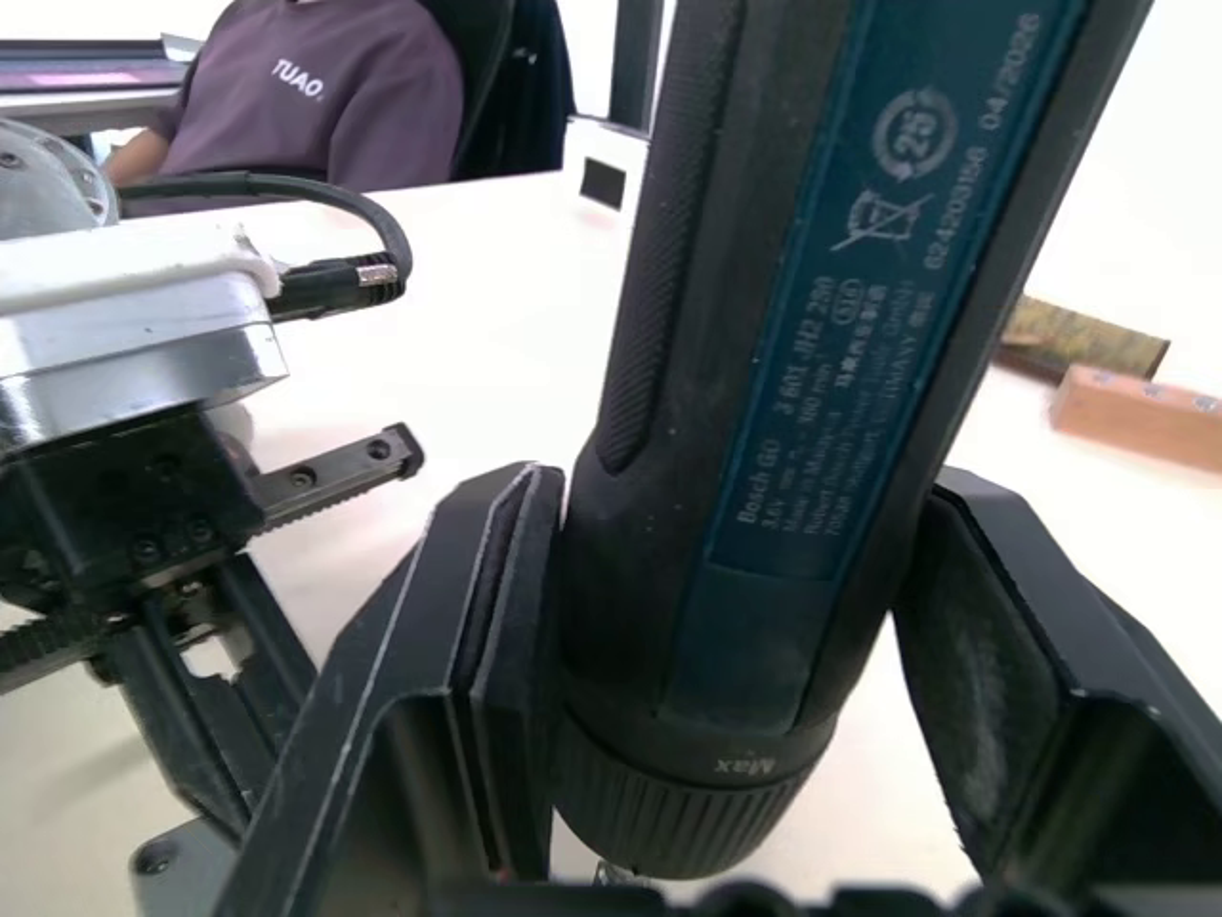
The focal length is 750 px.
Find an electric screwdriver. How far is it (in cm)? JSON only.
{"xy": [863, 161], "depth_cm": 5.7}
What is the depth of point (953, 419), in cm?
6.6
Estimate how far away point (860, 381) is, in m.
0.062
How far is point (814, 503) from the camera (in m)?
0.067
